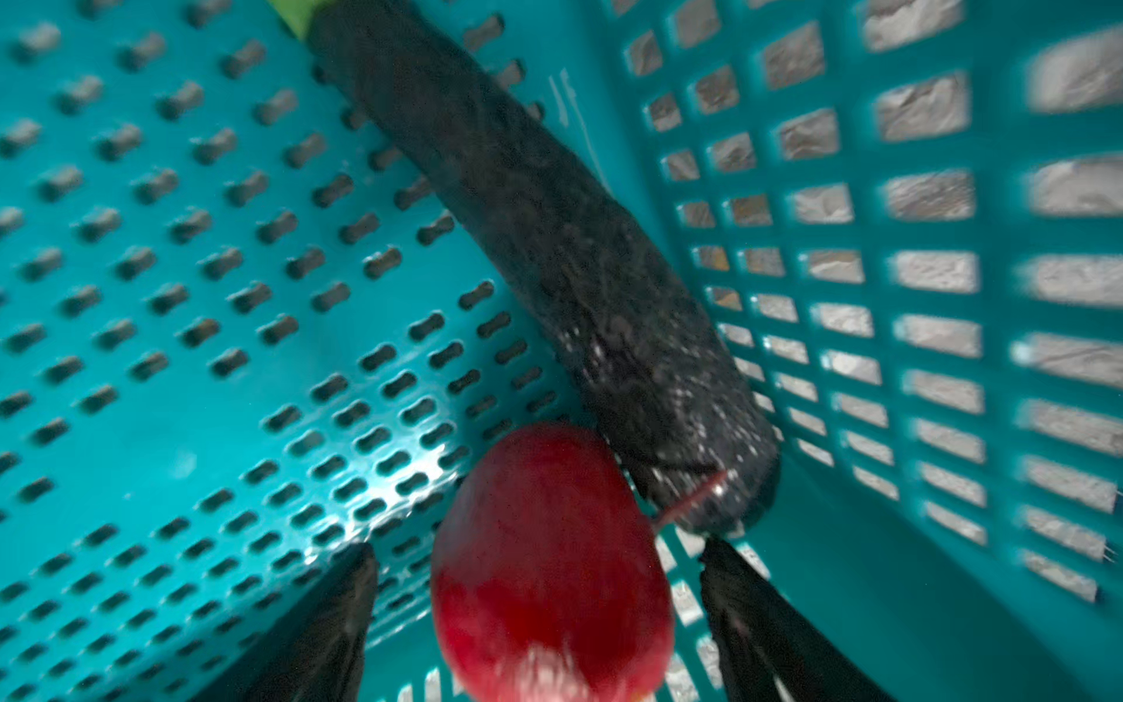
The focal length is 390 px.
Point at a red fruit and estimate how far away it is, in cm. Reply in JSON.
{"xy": [547, 607], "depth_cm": 7.3}
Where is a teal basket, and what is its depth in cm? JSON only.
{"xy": [183, 243], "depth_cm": 8.8}
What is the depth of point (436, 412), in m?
0.11
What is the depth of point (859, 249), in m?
0.06
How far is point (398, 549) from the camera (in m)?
0.13
